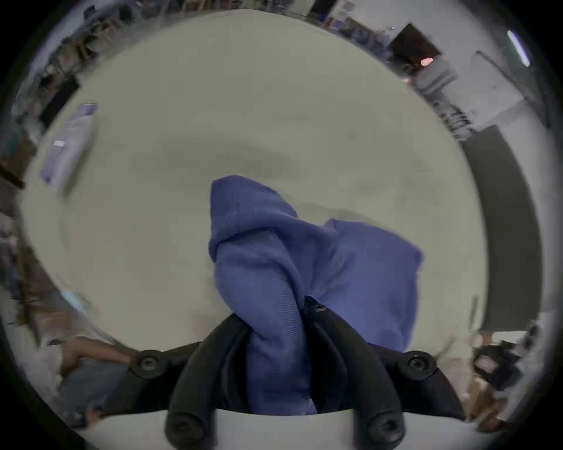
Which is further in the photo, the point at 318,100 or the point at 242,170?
the point at 318,100

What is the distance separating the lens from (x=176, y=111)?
175 millimetres

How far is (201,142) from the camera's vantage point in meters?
0.18

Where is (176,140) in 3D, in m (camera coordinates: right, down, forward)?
(-0.137, -0.111, 0.171)

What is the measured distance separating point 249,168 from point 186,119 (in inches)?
4.92

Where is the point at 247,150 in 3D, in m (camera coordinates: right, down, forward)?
(-0.043, -0.092, 0.189)

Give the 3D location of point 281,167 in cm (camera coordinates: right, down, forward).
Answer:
(-0.1, -7.0, 19.5)

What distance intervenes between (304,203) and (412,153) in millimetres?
316

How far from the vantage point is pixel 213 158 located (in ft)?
0.59

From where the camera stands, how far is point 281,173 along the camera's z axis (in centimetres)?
19.3

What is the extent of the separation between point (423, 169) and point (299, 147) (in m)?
0.32

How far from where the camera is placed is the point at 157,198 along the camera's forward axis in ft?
0.51

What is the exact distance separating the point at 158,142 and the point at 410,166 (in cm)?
44.0

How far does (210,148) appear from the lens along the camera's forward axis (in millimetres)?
181

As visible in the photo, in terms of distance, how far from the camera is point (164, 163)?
16.5 centimetres

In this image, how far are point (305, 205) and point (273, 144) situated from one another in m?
0.09

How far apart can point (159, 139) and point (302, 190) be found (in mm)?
204

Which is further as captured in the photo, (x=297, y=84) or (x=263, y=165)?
(x=297, y=84)

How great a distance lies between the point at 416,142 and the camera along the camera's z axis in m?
0.30

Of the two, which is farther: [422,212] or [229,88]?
[422,212]

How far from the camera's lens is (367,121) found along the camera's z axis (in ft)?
0.84
